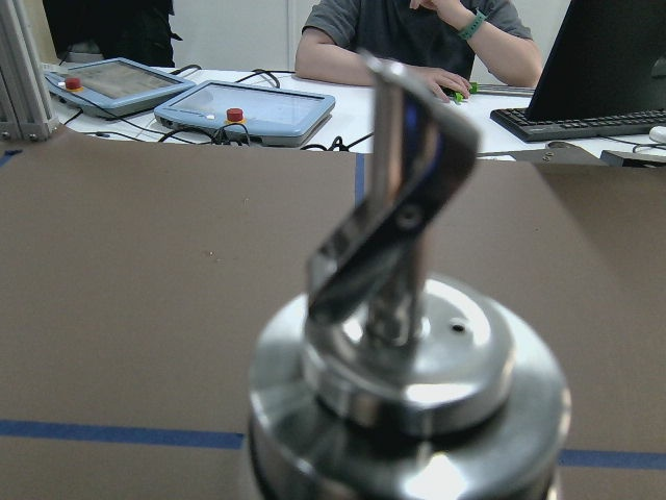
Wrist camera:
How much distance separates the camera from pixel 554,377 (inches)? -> Somewhere near 7 in.
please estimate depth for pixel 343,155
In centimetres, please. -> It's 59 cm away.
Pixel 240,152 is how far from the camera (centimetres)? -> Looks like 58 cm.
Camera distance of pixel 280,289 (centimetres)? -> Estimated at 38 cm.
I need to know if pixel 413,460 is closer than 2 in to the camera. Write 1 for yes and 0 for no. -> 0
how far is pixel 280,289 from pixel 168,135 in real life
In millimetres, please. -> Close to 579 mm.
